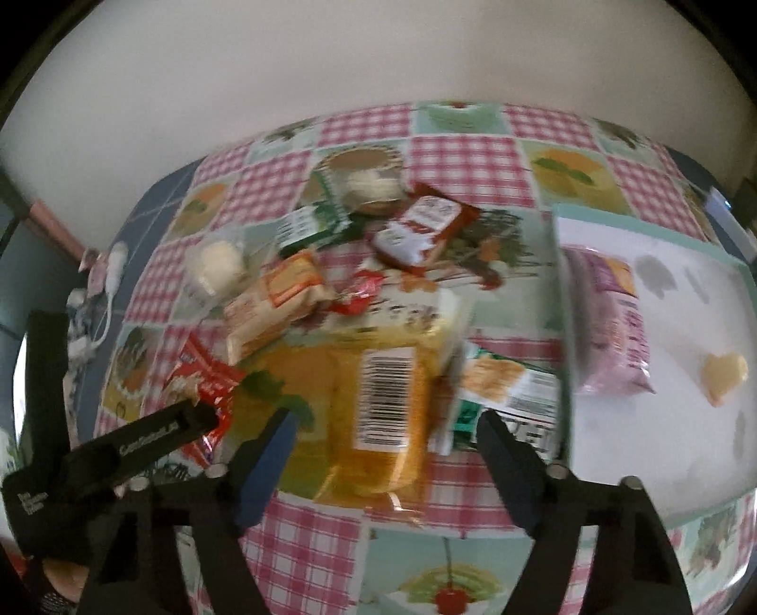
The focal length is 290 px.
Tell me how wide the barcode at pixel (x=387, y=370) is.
2.3 cm or so.
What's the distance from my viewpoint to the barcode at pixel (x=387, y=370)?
I'd say 13.7 cm.
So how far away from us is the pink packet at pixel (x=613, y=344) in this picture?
Its depth is about 12.5 cm.
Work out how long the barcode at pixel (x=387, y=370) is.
Roughly 4.8 cm at its longest.
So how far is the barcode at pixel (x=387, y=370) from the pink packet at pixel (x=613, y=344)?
Looks like 12.7 cm.
